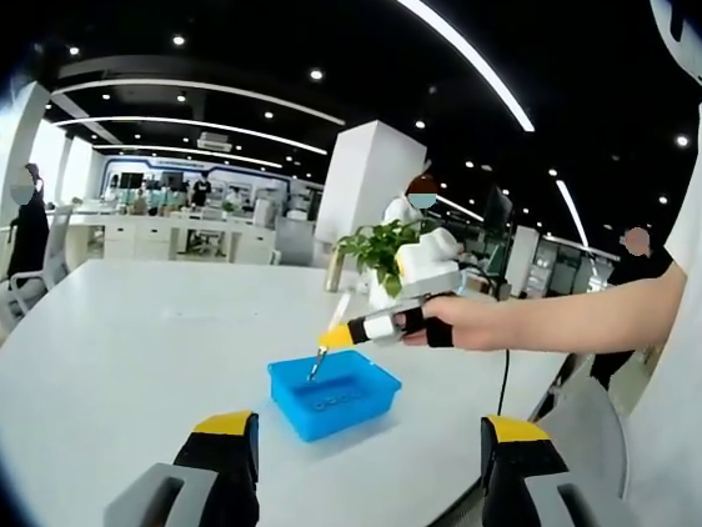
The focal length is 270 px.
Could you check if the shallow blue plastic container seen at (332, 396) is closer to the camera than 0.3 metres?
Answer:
Nope.
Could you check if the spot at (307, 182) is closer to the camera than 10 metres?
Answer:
Yep.
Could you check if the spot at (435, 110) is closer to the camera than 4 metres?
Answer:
Yep.
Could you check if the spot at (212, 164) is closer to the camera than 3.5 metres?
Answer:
Nope.
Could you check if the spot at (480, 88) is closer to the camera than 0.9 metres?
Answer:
Nope.
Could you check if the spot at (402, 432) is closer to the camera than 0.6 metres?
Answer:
Yep.
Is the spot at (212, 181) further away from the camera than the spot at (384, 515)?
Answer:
Yep.
